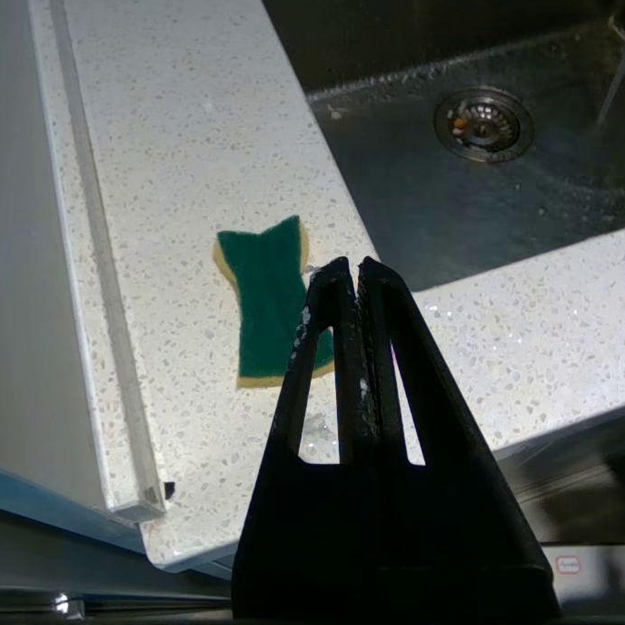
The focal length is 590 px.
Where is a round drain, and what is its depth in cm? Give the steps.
Pixel: (482, 121)
Edges: (434, 125), (532, 125)
Span in pixels = 532 − 434 = 98 px
Real span ≈ 11.7 cm
Depth = focal length × real span ÷ span in pixels = 590 × 11.7 ÷ 98 = 70.4 cm
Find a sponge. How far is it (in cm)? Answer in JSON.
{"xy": [261, 260], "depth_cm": 35.1}
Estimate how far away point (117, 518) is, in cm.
27.8
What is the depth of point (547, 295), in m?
0.341
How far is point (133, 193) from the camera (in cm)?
37.9
